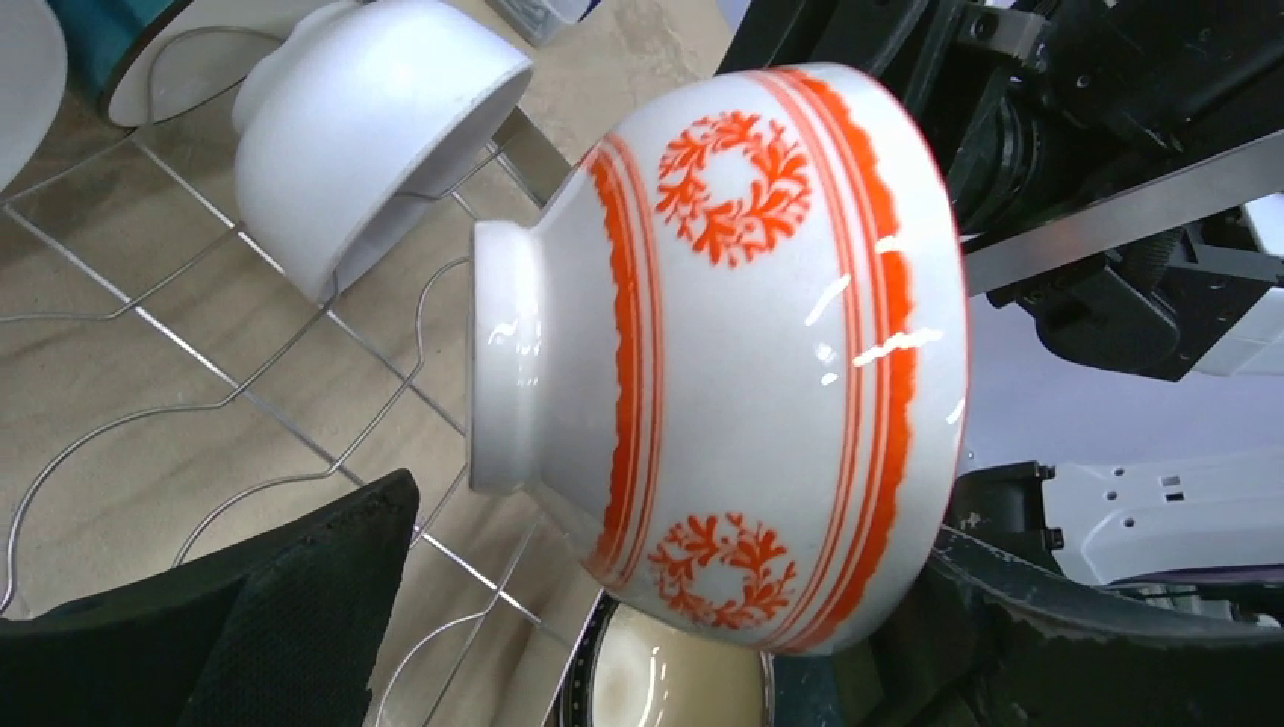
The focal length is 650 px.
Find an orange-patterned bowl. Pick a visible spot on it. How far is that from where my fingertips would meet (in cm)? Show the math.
Where the fingertips would meet: at (617, 480), depth ≈ 14.8 cm
Orange-patterned bowl: at (719, 352), depth ≈ 8.4 cm
Forward = object depth − fingertip depth = 8.4 − 14.8 = -6.4 cm
Right of the fingertips ≈ 1.7 cm
Down from the fingertips ≈ -2.7 cm
Distance = √(forward² + right² + down²) = √((-6.4)² + 1.7² + (-2.7)²) = 7.2 cm
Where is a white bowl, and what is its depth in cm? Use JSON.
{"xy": [371, 109], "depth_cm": 17.7}
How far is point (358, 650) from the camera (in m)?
0.117
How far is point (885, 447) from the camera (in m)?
0.081
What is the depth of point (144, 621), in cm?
7.0
